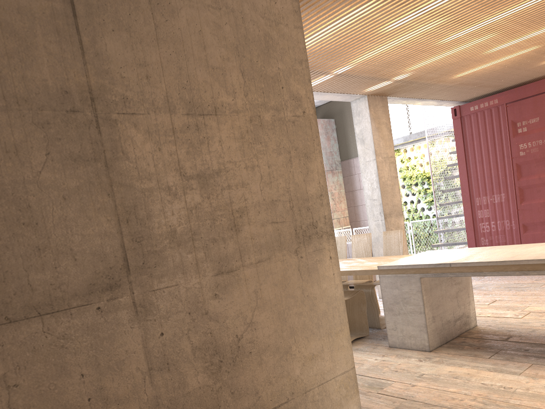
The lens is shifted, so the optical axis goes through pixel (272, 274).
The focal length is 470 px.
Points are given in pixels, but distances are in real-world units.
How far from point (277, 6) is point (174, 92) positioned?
111 cm

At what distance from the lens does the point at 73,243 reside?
2.31 m

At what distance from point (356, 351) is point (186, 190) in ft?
10.4

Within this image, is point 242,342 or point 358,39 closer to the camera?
point 242,342

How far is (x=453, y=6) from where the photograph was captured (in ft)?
14.3

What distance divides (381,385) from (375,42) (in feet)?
11.7

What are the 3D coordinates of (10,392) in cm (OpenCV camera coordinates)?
(-119, 54, 212)

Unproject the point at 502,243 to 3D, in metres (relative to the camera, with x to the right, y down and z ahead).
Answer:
(4.47, -0.61, 9.09)

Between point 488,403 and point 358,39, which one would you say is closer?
point 488,403

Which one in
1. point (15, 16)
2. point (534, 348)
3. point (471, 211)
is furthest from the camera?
point (471, 211)

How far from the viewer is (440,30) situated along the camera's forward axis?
493 cm

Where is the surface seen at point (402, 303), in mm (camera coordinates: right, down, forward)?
(1363, 304, 4910)

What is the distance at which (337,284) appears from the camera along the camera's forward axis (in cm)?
353

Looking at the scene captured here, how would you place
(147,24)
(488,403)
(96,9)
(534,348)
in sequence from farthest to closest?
(534,348), (488,403), (147,24), (96,9)

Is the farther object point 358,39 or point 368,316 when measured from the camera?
point 368,316

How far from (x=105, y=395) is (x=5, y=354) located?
1.71 ft

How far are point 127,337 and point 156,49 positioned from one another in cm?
161

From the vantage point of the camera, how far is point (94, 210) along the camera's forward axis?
2379 mm

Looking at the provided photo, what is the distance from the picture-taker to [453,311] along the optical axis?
5.08 meters

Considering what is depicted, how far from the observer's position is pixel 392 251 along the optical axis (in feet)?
20.8

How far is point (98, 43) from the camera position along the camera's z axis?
7.91 feet

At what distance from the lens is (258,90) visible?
308cm

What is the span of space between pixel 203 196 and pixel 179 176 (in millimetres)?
184
